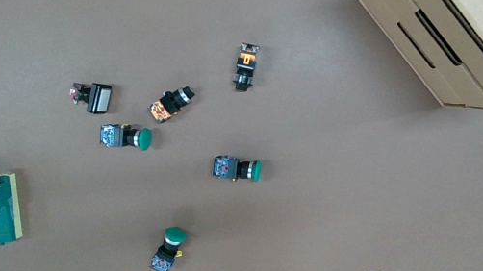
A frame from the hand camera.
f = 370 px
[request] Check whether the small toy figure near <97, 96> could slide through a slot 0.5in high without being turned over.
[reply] No
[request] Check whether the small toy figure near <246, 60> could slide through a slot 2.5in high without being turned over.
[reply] Yes
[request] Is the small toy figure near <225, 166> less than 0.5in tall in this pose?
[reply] No
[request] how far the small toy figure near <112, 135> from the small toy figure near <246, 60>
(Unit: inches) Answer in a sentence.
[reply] My estimate is 10.3in.
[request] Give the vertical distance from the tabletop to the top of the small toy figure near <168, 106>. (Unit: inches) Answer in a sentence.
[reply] Its top is 1.1in up.
